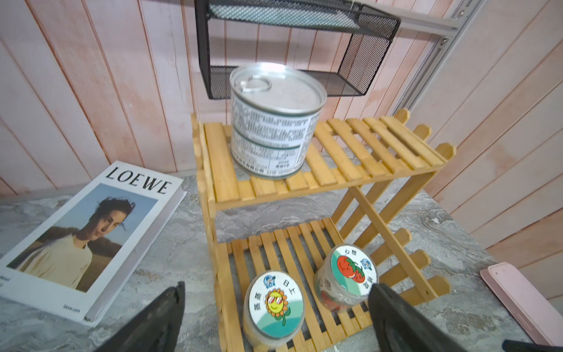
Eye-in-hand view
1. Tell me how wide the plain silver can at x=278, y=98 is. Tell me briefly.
Somewhere near 2.5 in.
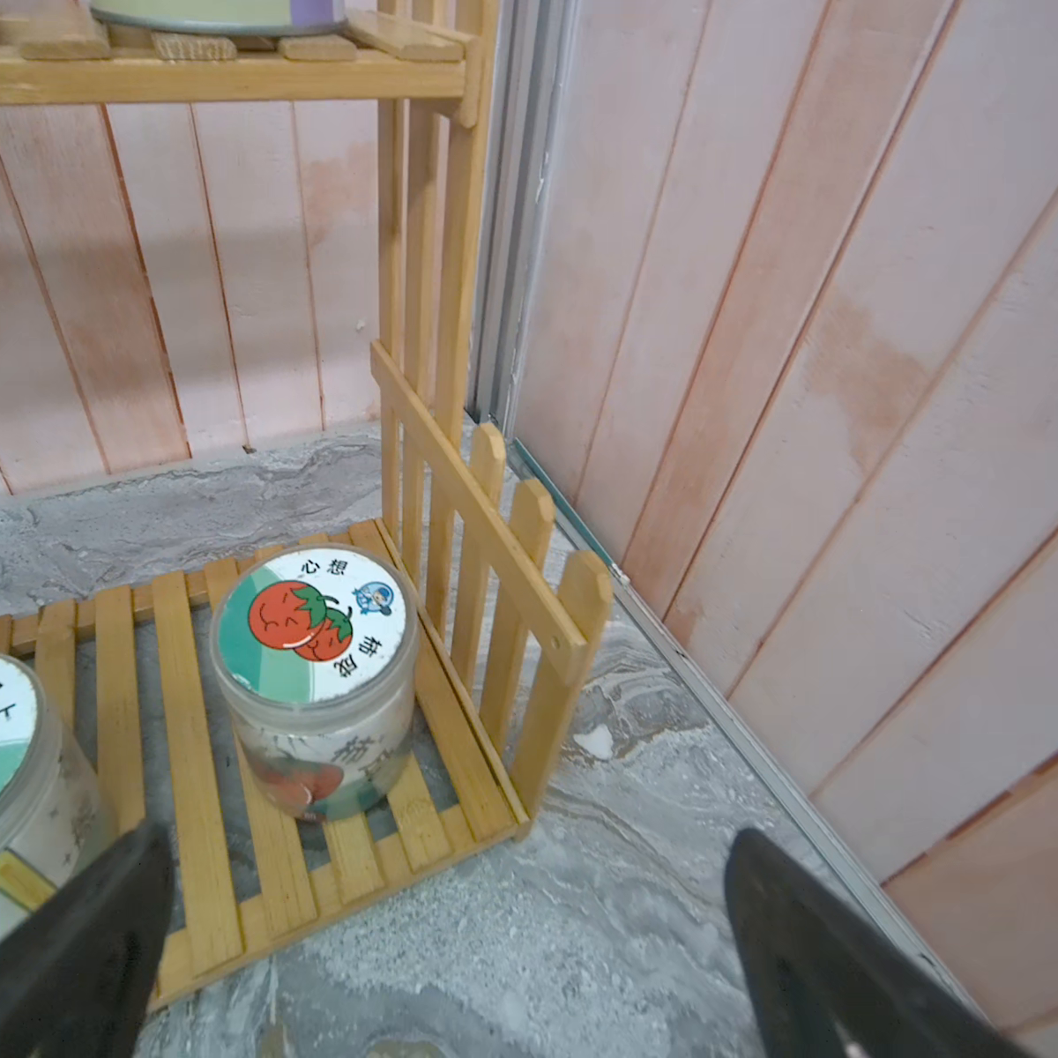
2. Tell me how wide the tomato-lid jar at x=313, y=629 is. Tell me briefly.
Somewhere near 2.9 in.
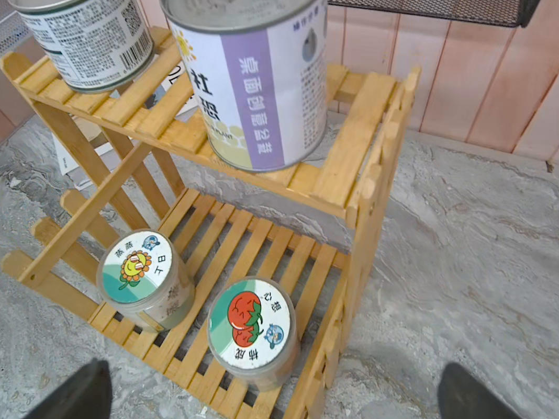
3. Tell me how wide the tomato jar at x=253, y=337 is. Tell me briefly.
Somewhere near 3.6 in.
